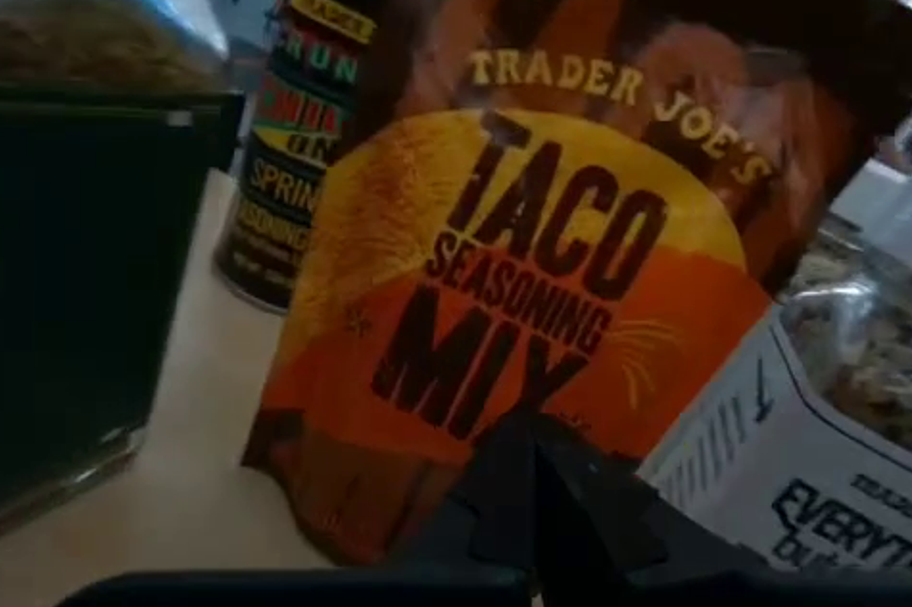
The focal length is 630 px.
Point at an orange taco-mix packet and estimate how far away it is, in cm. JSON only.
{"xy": [611, 133], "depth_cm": 8.7}
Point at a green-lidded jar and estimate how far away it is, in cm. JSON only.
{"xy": [27, 187], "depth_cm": 7.2}
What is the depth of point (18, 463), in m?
0.095
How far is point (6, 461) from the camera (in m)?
0.092
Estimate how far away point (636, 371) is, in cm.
9.9
